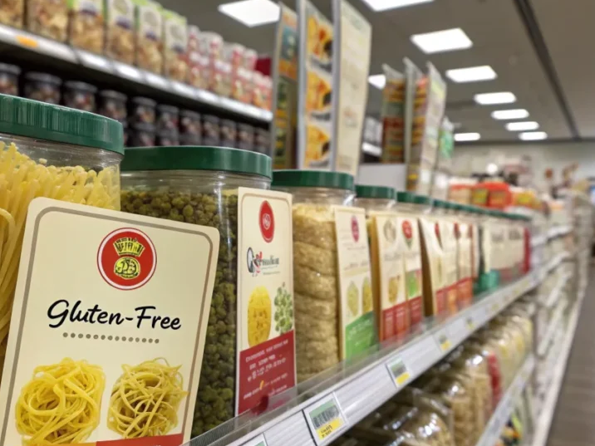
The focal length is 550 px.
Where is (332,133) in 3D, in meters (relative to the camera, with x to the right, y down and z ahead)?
(0.10, -0.25, 1.59)

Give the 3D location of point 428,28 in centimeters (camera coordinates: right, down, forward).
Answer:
(147, -220, 651)

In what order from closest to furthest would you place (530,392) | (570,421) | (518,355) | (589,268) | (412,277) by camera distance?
(412,277) < (518,355) < (530,392) < (570,421) < (589,268)

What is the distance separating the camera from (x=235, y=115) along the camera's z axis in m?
2.97

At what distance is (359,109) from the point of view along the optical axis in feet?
5.79

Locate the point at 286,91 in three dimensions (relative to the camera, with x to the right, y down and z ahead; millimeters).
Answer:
(-34, -367, 1563)

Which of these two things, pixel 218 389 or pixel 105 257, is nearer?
pixel 105 257

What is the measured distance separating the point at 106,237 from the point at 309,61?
1185 millimetres

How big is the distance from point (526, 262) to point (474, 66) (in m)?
5.88

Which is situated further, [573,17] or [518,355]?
[573,17]

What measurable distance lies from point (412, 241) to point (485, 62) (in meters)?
7.44

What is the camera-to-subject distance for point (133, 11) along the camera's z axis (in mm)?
2238

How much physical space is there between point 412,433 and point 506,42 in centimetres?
677

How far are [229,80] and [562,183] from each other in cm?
646

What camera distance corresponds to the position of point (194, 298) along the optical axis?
1.61ft

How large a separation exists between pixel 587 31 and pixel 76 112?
7.44m

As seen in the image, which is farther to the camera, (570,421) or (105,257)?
(570,421)

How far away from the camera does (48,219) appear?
38 centimetres

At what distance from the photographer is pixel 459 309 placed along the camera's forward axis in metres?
1.46

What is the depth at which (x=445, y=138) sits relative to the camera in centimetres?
236

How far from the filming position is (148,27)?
7.43 feet

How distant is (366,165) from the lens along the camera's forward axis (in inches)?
87.0

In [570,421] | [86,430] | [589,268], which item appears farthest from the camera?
[589,268]
